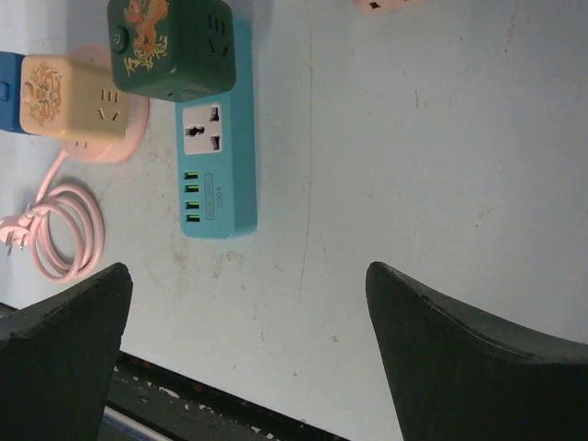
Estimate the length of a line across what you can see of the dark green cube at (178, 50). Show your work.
Actual span ~ 7.3 cm
Edge pixels: (111, 50), (233, 50)
Span in pixels = 233 - 111 = 122 px
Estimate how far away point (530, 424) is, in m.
0.061
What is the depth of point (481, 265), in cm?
22.5
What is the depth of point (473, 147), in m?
0.221
